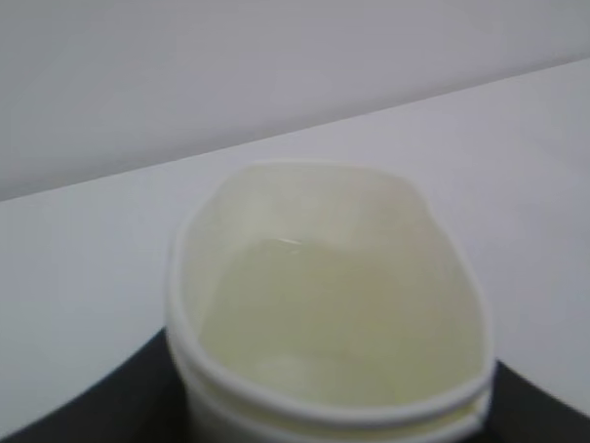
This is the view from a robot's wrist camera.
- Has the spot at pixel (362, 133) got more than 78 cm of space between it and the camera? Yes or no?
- no
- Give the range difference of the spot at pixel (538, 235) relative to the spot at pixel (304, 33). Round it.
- approx. -10 cm
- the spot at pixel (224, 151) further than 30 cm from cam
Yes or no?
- yes
